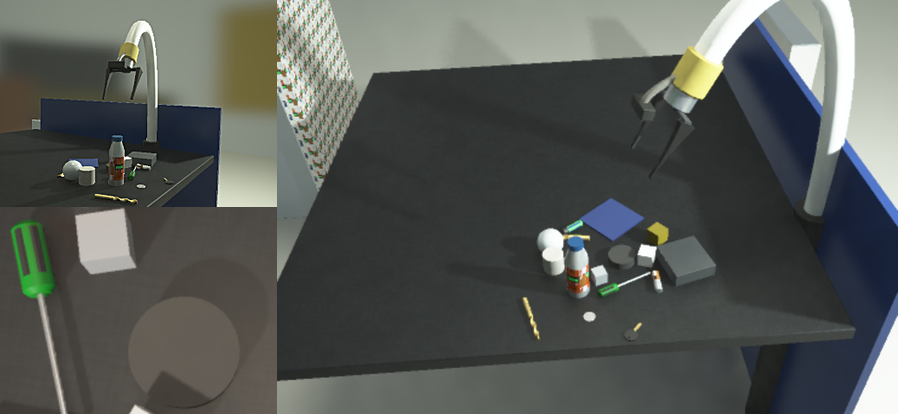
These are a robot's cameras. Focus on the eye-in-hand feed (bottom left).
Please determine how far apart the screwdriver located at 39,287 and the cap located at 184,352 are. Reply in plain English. Going straight from the screwdriver located at 39,287 to the cap located at 184,352 covers 85 mm.
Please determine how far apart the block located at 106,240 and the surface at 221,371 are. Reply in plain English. Going straight from the block located at 106,240 to the surface at 221,371 covers 91 mm.
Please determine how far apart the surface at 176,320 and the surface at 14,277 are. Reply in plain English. Going straight from the surface at 176,320 to the surface at 14,277 covers 99 mm.
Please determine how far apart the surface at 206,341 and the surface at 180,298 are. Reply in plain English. Going straight from the surface at 206,341 to the surface at 180,298 covers 27 mm.
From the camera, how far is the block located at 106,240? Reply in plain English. The range from the camera to the block located at 106,240 is 333 mm.
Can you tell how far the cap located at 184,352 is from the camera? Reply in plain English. From the viewpoint of this photo, the cap located at 184,352 is 324 mm away.
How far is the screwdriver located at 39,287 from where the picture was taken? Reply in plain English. Along the camera's viewing axis, the screwdriver located at 39,287 is 343 mm out.
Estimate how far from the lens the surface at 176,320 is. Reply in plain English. Seen from the camera, the surface at 176,320 lies at a depth of 328 mm.
